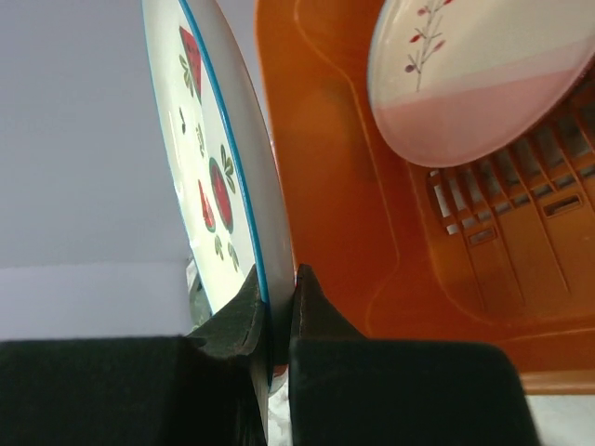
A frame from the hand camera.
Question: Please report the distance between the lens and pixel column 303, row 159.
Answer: It's about 31.7 centimeters away.

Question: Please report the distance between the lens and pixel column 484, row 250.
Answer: It's about 29.7 centimeters away.

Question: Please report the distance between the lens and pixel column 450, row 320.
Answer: It's about 29.8 centimeters away.

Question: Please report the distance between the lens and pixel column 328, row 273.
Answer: It's about 28.3 centimeters away.

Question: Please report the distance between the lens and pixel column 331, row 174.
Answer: It's about 32.5 centimeters away.

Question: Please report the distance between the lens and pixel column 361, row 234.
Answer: It's about 31.5 centimeters away.

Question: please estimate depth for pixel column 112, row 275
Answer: That's 100.7 centimeters.

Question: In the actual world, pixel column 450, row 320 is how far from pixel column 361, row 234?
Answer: I get 10.1 centimeters.

